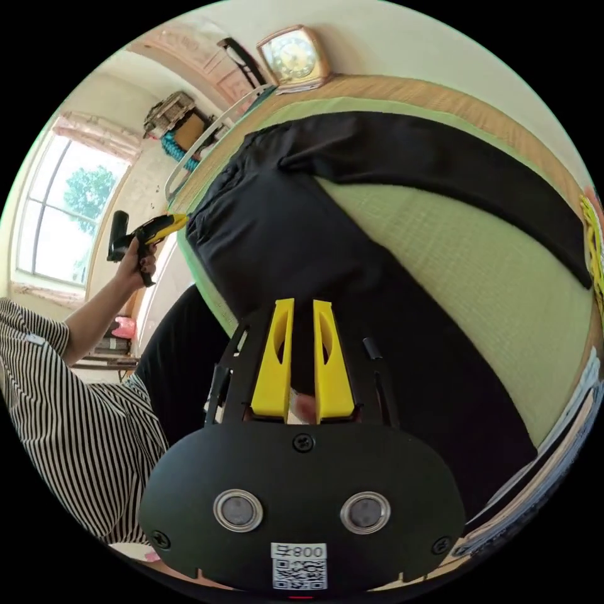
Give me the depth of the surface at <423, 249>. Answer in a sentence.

The surface at <423, 249> has a depth from the camera of 7.0 in.

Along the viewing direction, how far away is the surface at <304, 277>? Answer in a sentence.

The estimated depth of the surface at <304, 277> from the camera is 9.0 in.

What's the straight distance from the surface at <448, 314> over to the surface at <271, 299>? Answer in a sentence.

The surface at <448, 314> and the surface at <271, 299> are 9.0 in apart.

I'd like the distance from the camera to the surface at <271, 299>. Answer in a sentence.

Relative to the camera, the surface at <271, 299> sits at a depth of 9.8 in.

